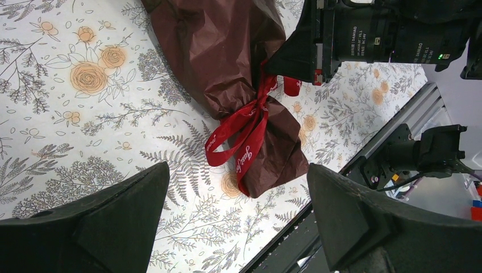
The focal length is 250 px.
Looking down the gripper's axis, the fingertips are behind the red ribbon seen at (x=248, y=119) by 161 millimeters.
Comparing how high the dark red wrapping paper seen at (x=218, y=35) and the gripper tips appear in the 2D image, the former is higher.
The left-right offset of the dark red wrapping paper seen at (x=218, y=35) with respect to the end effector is 28 millimeters left.
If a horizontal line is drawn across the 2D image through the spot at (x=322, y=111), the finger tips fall below it.
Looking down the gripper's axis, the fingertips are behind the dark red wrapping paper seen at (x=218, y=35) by 214 millimeters.
